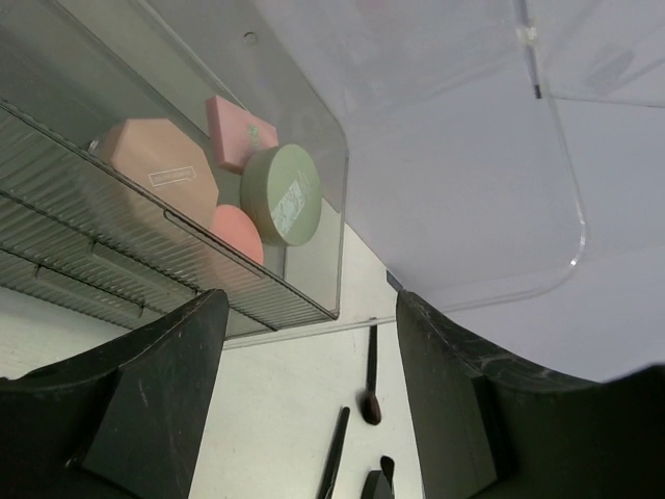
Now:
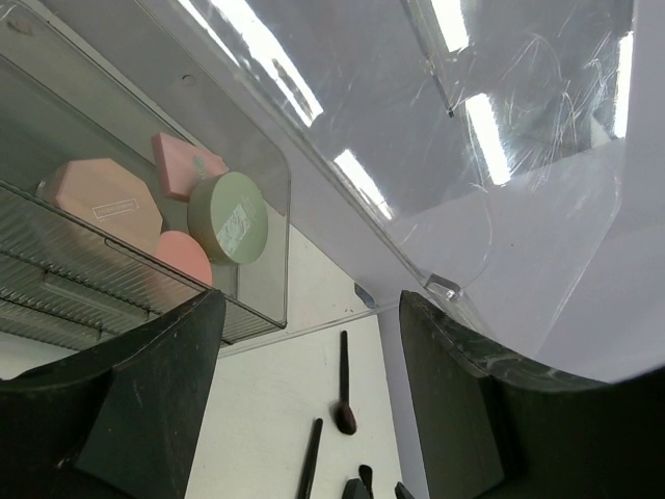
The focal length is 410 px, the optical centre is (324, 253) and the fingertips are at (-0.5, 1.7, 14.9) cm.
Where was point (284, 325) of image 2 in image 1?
[336, 316]
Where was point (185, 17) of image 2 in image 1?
out of view
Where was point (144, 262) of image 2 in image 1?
[201, 238]
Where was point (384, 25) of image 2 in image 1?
out of view
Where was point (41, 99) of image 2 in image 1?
[91, 51]
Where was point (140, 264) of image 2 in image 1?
[197, 240]
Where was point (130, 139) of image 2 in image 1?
[180, 102]
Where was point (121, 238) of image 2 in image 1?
[179, 210]
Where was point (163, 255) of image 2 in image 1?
[219, 230]
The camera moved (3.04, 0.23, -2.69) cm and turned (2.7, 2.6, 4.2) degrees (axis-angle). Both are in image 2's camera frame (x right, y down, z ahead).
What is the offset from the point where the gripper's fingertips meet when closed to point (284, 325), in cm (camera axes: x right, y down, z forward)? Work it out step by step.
Match in image 1: (336, 316)
Lens distortion: small
With the camera's turn undone = (336, 316) rotated by (-2.7, -2.6, -4.2) degrees = (323, 336)
Disparity in x = 323 - 284 = 39 px
Pixels from centre = 323 - 324 = -1 px
Depth = (focal length * move right - pixels from centre * move ahead) / disparity = (410 * 3.04 - (-1) * (-2.69)) / 39 = (1246.4 - 2.69) / 39 = 1243.71 / 39 = 31.9 cm
Right of the camera = (x - centre x) * depth / focal length = (284 - 324) * 31.9 / 410 = -3.1 cm
Down from the camera = (y - centre y) * depth / focal length = (325 - 253) * 31.9 / 410 = 5.6 cm
Offset = (right, down, depth) - fingertips = (-3.1, 5.6, 31.9) - (-0.5, 1.7, 14.9) = (-2.6, 3.9, 17.0) cm
Between the fingers? no
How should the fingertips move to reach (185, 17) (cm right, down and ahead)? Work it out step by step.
Match in image 1: out of view, so can't triangulate
Depth by eye: about 27.5 cm
Right of the camera: about -9.5 cm
Down from the camera: about -16.1 cm
Offset = (right, down, depth) - fingertips = (-9.5, -16.1, 27.5) - (-0.5, 1.7, 14.9) = (-9.0, -17.8, 12.6) cm
Between the fingers? no
